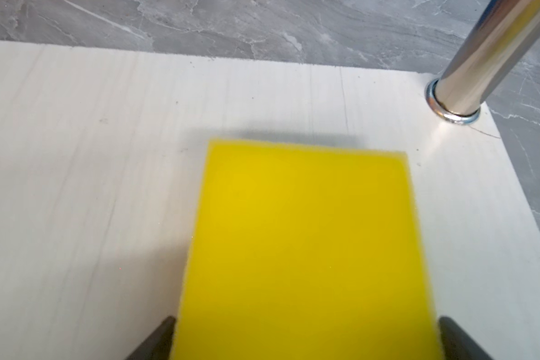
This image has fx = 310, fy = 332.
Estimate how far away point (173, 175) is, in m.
0.127
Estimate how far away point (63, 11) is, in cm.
25.6
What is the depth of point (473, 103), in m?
0.155
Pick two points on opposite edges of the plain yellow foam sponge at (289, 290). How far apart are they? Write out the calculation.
Physical size ≈ 6.7 cm
Opposite edges: (183, 290), (428, 290)
Apparent size = 428 - 183 = 245 px
